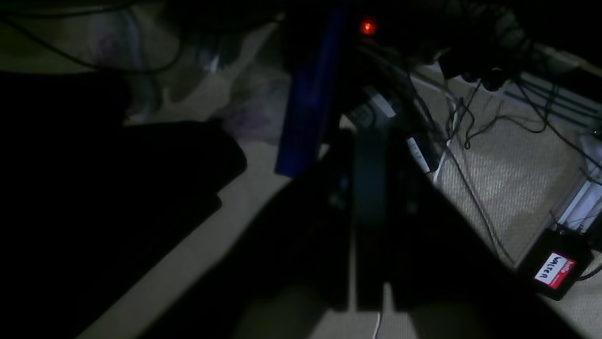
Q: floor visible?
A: yes
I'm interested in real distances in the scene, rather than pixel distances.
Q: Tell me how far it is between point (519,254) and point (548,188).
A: ~16.9 cm
